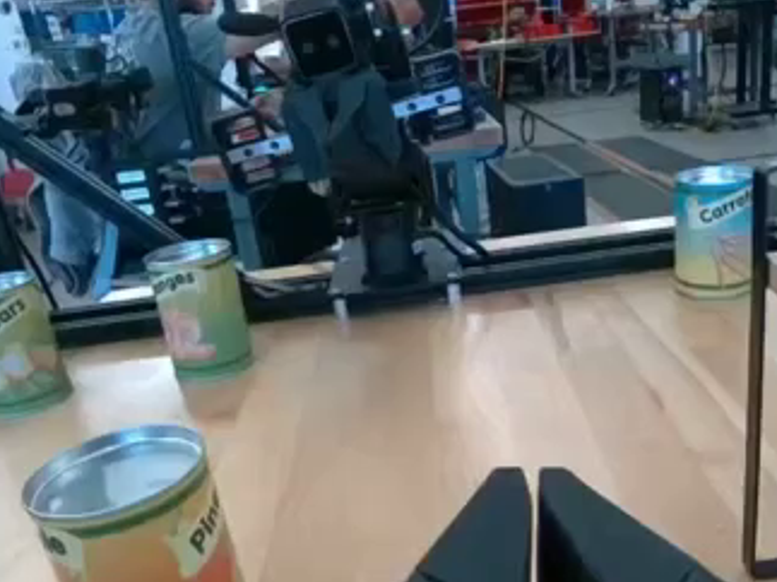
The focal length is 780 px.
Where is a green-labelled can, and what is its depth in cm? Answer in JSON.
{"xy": [196, 287], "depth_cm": 60.7}
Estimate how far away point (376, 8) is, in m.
0.589
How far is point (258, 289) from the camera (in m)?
0.758
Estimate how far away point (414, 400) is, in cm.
55.2
